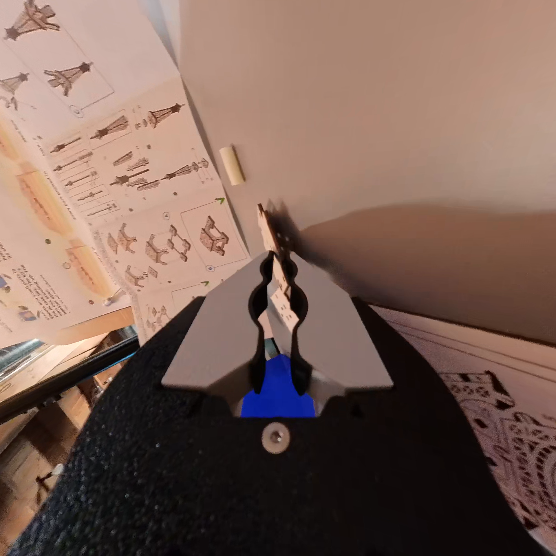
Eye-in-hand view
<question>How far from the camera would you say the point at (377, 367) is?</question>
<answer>7 cm</answer>
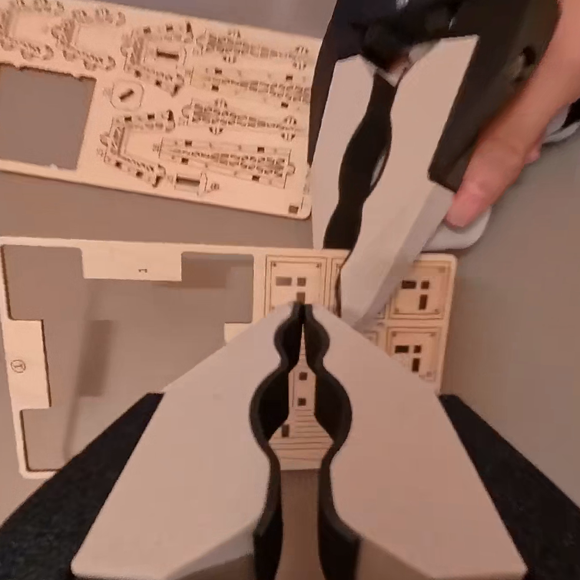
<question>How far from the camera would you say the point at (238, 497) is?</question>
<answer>7 cm</answer>
